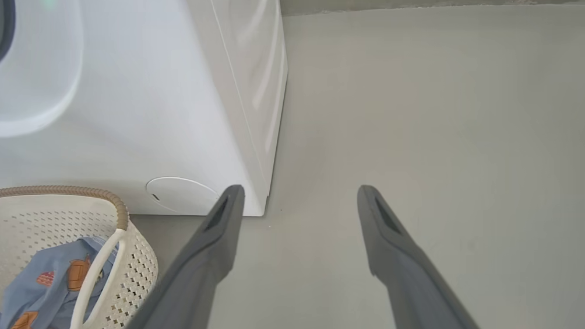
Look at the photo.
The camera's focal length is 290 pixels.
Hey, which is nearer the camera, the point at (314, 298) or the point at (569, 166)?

The point at (314, 298).

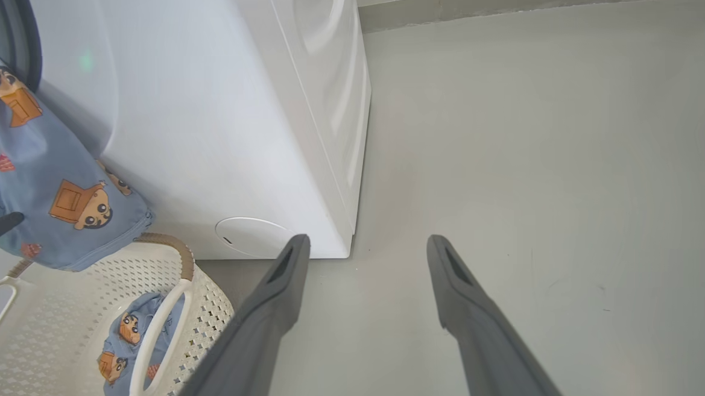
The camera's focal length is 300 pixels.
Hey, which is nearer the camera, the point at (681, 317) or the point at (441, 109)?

The point at (681, 317).

